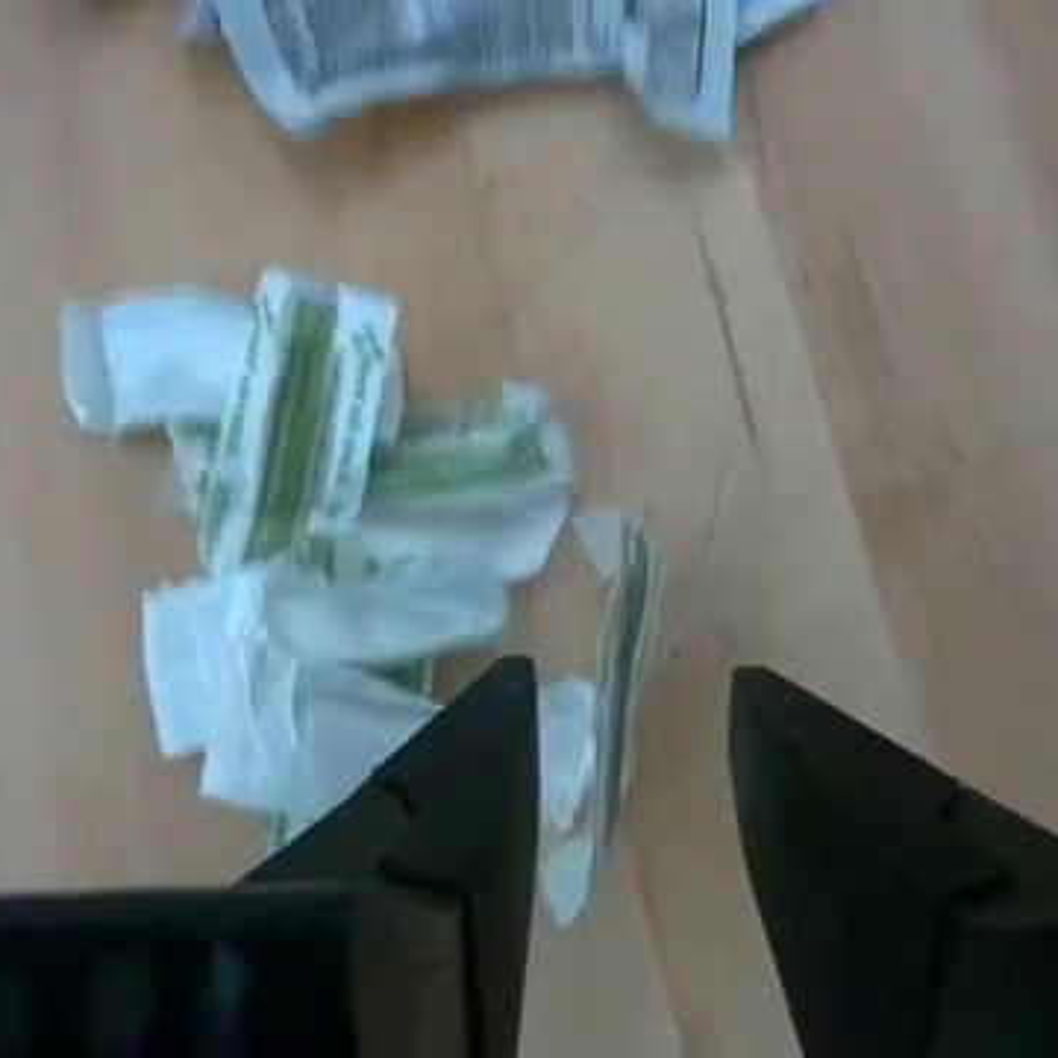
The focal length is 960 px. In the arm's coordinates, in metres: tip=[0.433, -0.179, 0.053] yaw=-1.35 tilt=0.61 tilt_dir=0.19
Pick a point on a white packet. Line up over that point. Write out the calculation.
White packet: at (154, 348)
Going straight down, the gripper lands at: (623, 723)
Offset right in the picture ~ -0.071 m
Offset up in the picture ~ 0.055 m
Picture right, in the arm's axes = (cos(yaw), sin(yaw)) = (cos(-1.35), sin(-1.35)) = (0.219, -0.976)
Picture up, in the arm's axes = (-sin(yaw), cos(yaw)) = (0.976, 0.219)
Move = offset right * picture right + offset up * picture up = -0.071 * (0.219, -0.976) + 0.055 * (0.976, 0.219) = (0.038, 0.081) m
Goal = tip + move = (0.433, -0.179) + (0.038, 0.081) = (0.471, -0.098) m
Distance to move = sqrt(0.038**2 + 0.081**2) = 0.089 m
Lined up before moving (within 0.02 m)? 0.089 >= 0.02, so no
